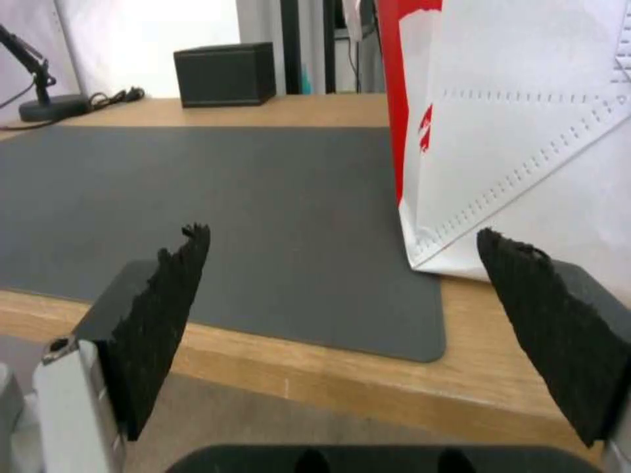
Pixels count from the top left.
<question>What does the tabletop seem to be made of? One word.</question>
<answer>Wood</answer>
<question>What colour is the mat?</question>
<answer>Dark grey</answer>
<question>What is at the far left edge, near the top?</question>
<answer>It looks like a black desk lamp or stand with a round base and a cable.</answer>
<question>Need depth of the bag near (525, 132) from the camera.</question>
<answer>7.4 inches, roughly.</answer>
